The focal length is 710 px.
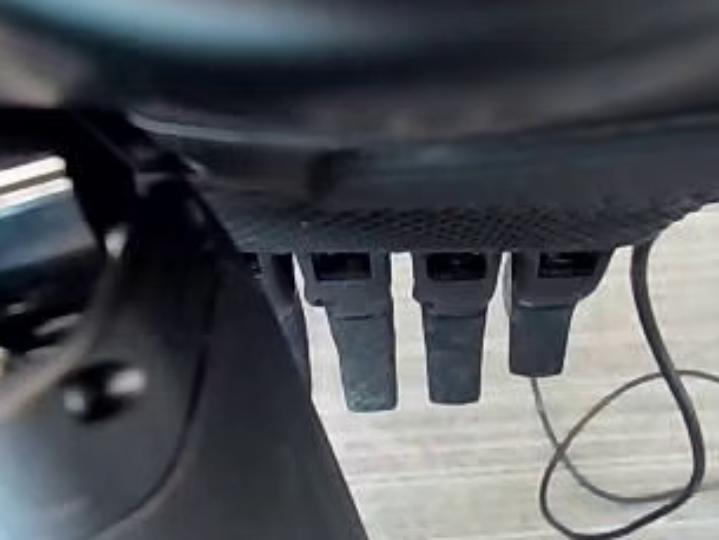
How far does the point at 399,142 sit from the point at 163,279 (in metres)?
0.02

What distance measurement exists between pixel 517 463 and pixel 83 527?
0.62 meters

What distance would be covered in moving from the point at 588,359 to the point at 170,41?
637mm

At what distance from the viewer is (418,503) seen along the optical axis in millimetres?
635

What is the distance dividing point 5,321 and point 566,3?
0.168 ft

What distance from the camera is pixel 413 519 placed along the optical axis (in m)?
0.63

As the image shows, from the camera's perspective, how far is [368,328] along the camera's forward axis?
0.479 feet

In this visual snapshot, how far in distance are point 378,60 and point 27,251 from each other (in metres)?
0.03

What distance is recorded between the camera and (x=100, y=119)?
2.46 inches

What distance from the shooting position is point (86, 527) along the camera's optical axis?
0.181 feet

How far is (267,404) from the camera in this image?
6.8 cm

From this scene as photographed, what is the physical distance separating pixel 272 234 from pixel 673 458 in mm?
620

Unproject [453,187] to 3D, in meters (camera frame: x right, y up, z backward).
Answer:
(0.010, 0.008, -0.071)

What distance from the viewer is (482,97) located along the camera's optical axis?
0.06 m

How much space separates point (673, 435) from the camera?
60.9cm

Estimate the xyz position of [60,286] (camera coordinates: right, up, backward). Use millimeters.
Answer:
(-24, -2, -60)

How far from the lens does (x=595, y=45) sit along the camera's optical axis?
5.8 cm

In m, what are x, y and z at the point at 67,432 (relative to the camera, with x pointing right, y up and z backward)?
(-0.021, -0.012, -0.054)
